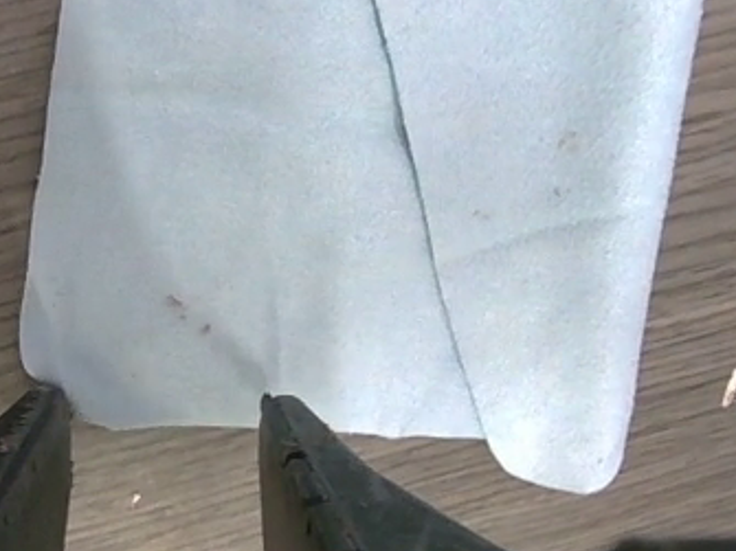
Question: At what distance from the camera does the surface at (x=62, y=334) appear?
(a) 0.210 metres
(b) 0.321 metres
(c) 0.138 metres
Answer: c

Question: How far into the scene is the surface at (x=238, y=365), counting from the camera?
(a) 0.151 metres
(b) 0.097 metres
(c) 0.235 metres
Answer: a

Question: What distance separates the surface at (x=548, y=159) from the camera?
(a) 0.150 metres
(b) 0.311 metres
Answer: a

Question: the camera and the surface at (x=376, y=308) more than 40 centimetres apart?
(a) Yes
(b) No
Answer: b

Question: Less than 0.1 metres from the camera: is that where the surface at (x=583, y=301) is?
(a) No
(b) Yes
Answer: a

